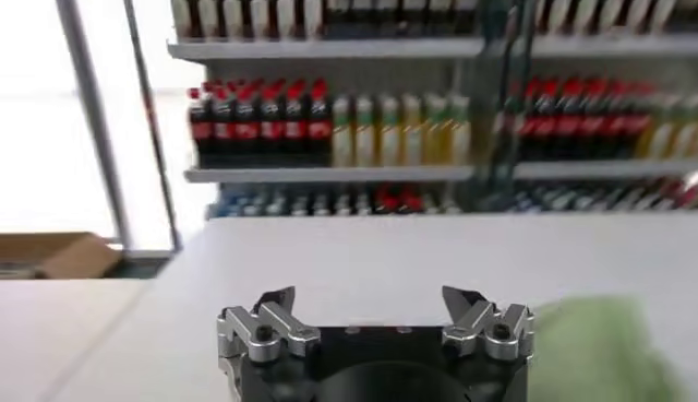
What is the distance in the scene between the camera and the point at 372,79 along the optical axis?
134.9cm

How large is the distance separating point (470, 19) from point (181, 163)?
4.526ft

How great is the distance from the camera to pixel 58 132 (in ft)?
5.69

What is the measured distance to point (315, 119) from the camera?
107.9 centimetres

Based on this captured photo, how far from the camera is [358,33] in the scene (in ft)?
3.39

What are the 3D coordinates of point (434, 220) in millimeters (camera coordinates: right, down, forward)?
(139, 22, 584)

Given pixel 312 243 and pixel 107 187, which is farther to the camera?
pixel 107 187

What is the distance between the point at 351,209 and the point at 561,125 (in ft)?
2.32

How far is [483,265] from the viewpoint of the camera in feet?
1.50

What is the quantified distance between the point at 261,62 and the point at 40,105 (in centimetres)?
119.5

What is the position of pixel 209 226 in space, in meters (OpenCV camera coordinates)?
(-0.222, 0.032, 0.573)

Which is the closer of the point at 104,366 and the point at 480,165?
the point at 104,366

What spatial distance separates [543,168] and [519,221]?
2.123 feet

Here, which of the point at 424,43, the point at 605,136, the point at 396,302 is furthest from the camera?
the point at 605,136

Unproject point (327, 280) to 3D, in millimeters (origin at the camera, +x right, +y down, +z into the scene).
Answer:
(-26, 88, 434)

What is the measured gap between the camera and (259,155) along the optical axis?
1.12 meters

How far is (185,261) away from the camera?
476mm

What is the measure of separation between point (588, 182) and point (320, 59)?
1121 mm

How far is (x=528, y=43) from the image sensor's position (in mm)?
897

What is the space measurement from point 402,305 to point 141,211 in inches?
74.06

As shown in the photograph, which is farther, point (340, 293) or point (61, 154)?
point (61, 154)

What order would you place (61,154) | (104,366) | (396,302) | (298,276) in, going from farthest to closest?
(61,154)
(298,276)
(396,302)
(104,366)

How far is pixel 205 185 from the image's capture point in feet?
5.70
